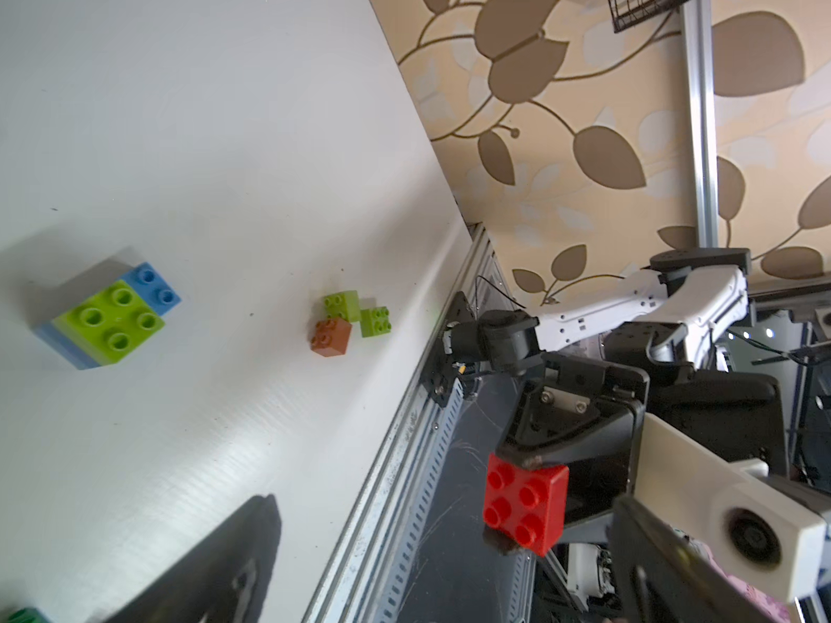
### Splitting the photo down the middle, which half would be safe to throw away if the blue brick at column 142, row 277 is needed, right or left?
right

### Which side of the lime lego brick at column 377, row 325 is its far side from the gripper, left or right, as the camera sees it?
left

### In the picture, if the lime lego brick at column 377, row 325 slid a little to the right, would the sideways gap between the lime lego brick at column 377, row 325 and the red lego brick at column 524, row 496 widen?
no

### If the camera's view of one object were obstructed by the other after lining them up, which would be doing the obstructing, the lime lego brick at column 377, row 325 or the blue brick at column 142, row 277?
the blue brick

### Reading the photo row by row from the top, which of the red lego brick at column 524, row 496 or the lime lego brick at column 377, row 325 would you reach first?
the lime lego brick

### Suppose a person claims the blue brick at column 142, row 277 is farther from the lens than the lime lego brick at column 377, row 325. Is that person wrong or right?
wrong

